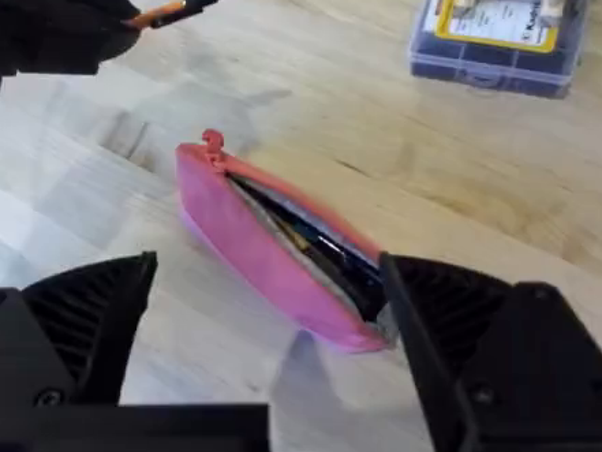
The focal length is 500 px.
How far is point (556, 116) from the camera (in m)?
0.427
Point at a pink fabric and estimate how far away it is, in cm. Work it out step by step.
Location: (227, 227)
Edges: (177, 151), (338, 346)
Size in pixels = √((338 − 177)² + (346 − 151)²) = 253 px
Real size ≈ 19.8 cm
Distance from the camera = focal length × real size / size in pixels = 500 × 19.8 / 253 = 39.1 cm
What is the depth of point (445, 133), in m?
0.445
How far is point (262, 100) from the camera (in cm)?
49.9
